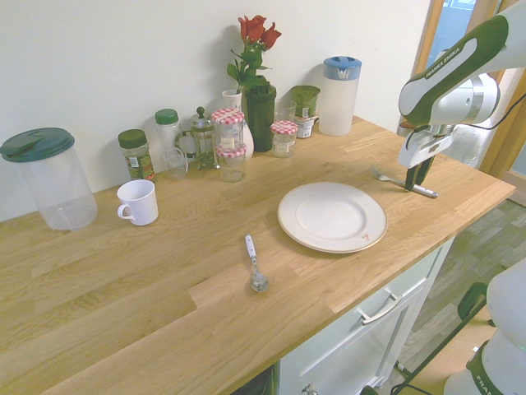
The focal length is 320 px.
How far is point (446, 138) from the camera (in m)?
0.810
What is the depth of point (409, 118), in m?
0.636
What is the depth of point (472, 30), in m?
0.482
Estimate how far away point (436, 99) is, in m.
0.578
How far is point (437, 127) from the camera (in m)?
0.730
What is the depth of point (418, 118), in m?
0.622
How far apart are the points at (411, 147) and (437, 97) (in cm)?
17.6
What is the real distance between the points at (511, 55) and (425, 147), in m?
0.330
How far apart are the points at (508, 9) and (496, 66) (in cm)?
7.3
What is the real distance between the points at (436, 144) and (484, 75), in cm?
20.6
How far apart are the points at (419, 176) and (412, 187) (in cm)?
5.2
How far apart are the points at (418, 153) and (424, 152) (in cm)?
2.8
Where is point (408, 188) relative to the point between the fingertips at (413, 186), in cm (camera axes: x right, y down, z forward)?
-2.2, 0.7, -1.9
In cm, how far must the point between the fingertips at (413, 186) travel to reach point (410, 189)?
3.1
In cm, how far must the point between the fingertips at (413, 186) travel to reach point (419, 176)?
3.1
